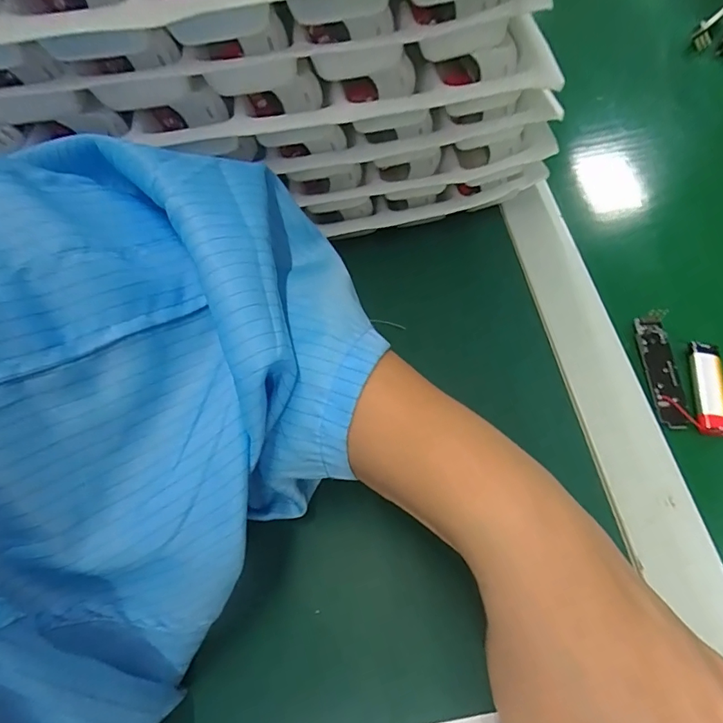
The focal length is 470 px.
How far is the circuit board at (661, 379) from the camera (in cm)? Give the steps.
Endpoints: (644, 317), (678, 430)
Physical size ~ 6.9 cm
Apparent size = sqrt((678 - 644)**2 + (430 - 317)**2) = 118 px
Distance = focal length * physical size / apparent size = 470 * 6.9 / 118 = 27.5 cm
